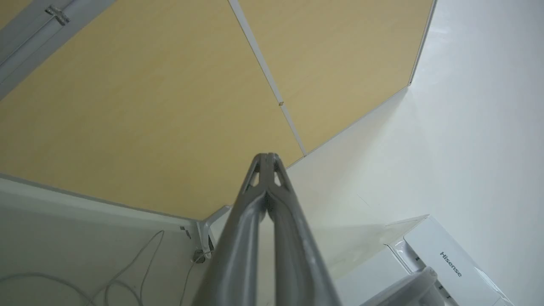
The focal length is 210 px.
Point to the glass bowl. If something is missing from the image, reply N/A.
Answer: N/A
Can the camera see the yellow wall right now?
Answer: Yes.
